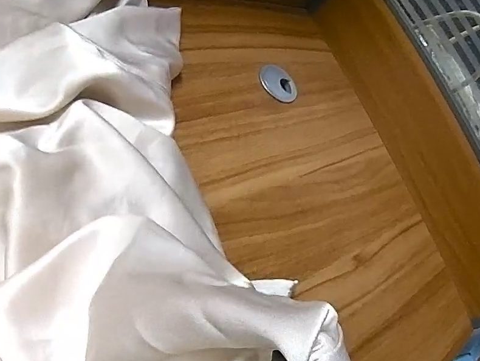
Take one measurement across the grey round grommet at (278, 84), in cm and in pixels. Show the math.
Actual span ≈ 6.1 cm
Edge pixels: (261, 67), (294, 100)
Span in pixels = sqrt((294 - 261)^2 + (100 - 67)^2) = 47 px
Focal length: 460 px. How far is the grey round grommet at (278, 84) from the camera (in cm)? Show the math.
Distance = focal length * actual span / span in pixels = 460 * 6.1 / 47 = 59.7 cm
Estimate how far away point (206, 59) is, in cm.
49.4
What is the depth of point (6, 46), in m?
0.29
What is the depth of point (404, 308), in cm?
58.1
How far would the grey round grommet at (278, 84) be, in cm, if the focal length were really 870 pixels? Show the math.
Distance = focal length * actual span / span in pixels = 870 * 6.1 / 47 = 112.9 cm
